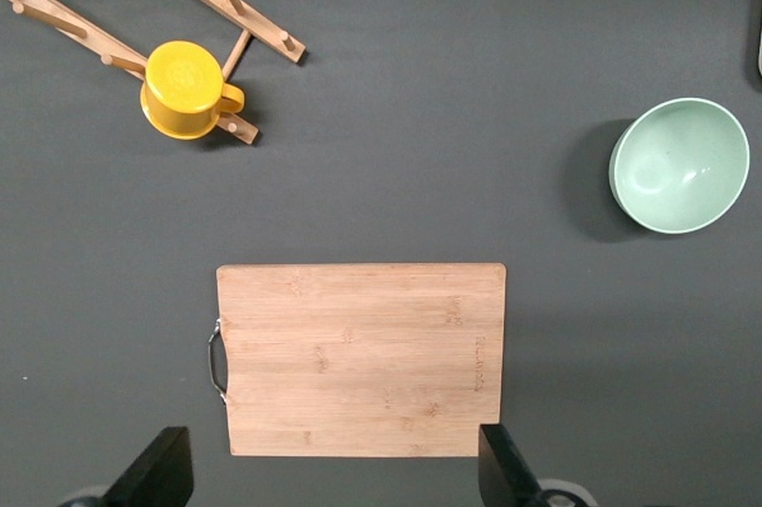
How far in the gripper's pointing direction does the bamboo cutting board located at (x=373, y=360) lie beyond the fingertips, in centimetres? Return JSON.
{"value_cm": 41.4}
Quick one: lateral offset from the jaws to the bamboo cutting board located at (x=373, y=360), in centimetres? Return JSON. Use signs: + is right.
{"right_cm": 1.6}
